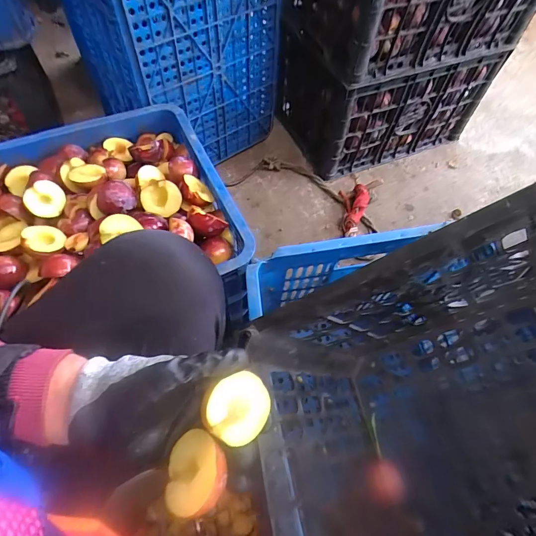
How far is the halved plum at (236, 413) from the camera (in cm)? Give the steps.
Opposite edges: (239, 371), (239, 447)
Actual span ~ 5.8 cm
Apparent span = 447 - 371 = 76 px
Focal length ~ 360 px
Depth = focal length * actual span / apparent span = 360 * 5.8 / 76 = 27.5 cm
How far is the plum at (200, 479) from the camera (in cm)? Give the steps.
Opposite edges: (203, 429), (192, 518)
Actual span ~ 6.6 cm
Apparent span = sqrt((203 - 192)**2 + (518 - 429)**2) = 90 px
Depth = focal length * actual span / apparent span = 360 * 6.6 / 90 = 26.4 cm
